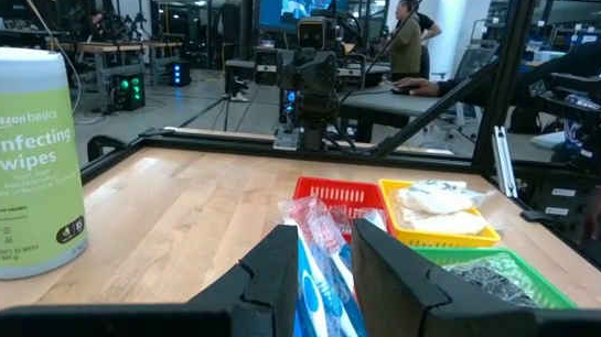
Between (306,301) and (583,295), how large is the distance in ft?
1.083

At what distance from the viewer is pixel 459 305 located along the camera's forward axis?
0.194ft

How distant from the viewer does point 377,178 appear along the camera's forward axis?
703 mm

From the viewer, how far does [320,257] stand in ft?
1.078

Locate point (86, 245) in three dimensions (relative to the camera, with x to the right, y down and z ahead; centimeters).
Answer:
(-25.1, 9.0, 40.8)

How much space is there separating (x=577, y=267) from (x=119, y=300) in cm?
53.4

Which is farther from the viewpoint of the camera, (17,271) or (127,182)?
(127,182)

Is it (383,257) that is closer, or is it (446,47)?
(383,257)

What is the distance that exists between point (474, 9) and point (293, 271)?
4.839 m

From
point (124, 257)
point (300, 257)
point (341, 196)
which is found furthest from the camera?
point (341, 196)

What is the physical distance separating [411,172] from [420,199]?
0.318m

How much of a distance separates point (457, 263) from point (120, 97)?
405.1 centimetres

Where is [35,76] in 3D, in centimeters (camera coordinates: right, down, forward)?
(-23.2, -8.1, 30.2)

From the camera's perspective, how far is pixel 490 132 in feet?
2.391

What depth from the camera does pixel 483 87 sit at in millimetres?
796

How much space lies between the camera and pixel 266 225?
497 mm

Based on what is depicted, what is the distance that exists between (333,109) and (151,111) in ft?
11.274

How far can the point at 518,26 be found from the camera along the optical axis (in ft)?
2.203

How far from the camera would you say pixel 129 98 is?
3766 mm

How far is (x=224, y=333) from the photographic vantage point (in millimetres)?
36

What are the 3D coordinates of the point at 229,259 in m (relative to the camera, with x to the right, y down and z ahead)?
(-0.083, 0.106, 0.414)

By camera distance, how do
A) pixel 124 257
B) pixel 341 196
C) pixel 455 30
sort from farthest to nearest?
pixel 455 30, pixel 341 196, pixel 124 257
